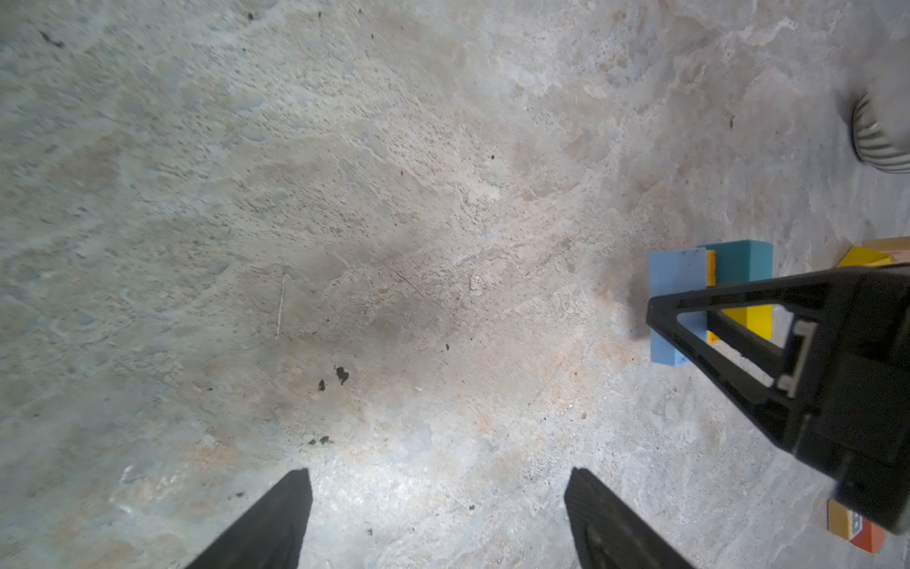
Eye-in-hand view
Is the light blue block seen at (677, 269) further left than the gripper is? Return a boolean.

False

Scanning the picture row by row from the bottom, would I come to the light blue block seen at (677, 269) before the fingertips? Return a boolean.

False

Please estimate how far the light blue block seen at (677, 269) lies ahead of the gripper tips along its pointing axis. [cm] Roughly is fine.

11 cm

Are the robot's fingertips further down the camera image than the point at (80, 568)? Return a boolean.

False

